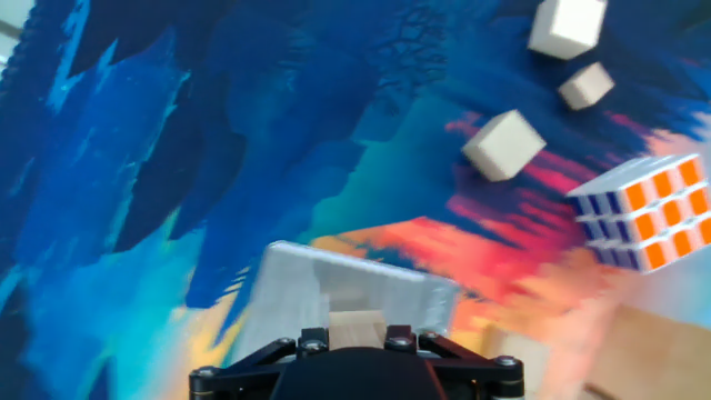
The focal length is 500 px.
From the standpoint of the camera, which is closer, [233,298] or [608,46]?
[233,298]

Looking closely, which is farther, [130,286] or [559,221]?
[559,221]

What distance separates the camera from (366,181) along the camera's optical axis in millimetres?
326

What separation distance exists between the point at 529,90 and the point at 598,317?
164 millimetres

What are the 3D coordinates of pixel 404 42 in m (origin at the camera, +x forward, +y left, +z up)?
(0.329, -0.030, 0.108)

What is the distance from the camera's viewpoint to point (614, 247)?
321 millimetres

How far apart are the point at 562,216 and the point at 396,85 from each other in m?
0.146

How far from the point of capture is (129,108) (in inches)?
11.99

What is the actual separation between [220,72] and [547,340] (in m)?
0.279

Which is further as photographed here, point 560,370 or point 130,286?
point 560,370

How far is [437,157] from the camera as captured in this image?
1.093 ft

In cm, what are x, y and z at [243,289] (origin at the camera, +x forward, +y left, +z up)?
(31.6, 7.3, -5.2)

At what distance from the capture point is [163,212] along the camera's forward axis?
12.14 inches

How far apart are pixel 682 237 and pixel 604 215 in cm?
4.4

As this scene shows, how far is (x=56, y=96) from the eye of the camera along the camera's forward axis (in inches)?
11.75

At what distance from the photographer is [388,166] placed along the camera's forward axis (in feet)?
1.078

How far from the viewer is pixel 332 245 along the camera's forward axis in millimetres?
324

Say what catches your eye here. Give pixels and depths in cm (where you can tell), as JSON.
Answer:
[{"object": "silver scale", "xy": [332, 295], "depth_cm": 31.0}, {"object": "small block", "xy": [358, 331]}]
